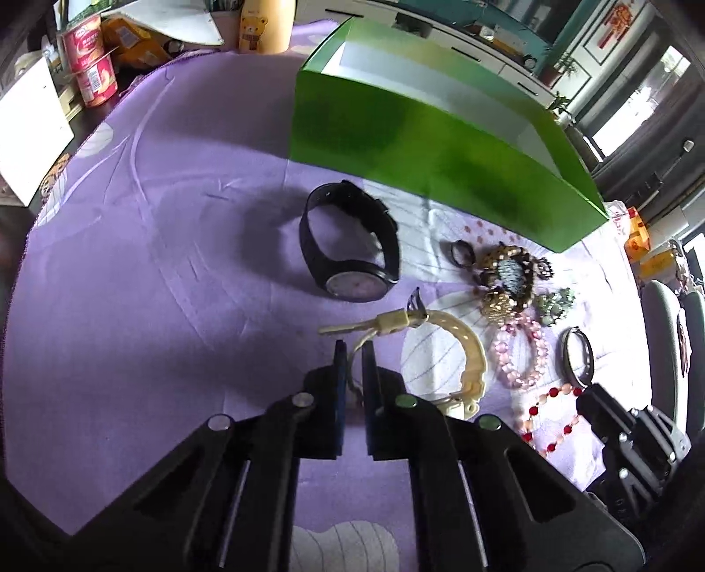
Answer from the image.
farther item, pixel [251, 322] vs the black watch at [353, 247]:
The black watch at [353, 247]
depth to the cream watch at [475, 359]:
4.6 in
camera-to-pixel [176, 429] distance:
3.8 in
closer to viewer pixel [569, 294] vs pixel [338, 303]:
Pixel [338, 303]
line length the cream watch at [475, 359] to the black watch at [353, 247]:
3.7 in
